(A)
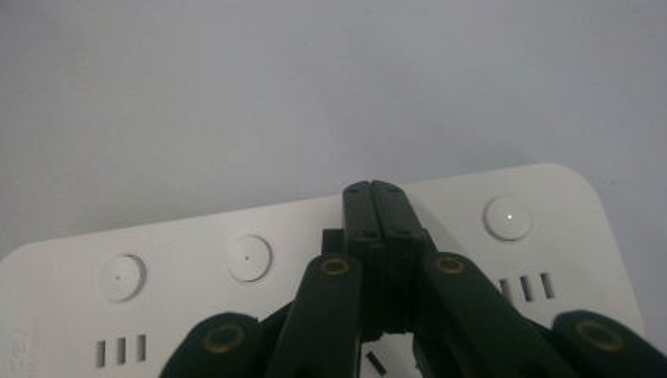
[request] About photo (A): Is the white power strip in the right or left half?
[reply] left
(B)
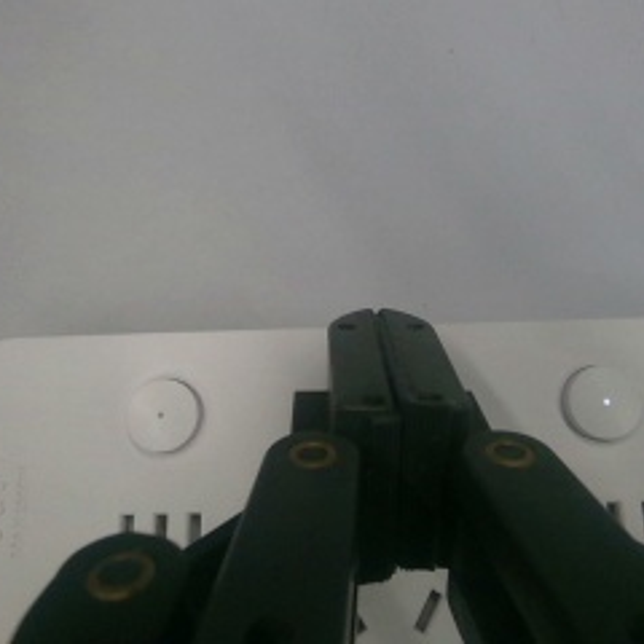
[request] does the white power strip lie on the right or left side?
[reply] left
